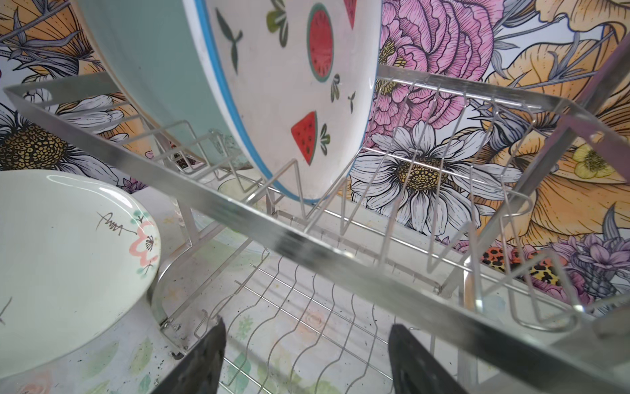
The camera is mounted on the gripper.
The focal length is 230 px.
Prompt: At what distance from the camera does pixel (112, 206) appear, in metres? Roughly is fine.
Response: 0.27 metres

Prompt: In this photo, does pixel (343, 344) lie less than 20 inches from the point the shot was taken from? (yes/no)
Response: yes

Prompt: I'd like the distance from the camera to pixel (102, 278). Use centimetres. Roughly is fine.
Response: 23 centimetres

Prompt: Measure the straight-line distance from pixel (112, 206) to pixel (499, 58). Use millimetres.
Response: 596 millimetres

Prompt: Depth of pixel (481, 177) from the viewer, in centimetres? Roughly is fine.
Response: 46 centimetres

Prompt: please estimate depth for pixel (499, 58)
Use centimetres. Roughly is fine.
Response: 38 centimetres

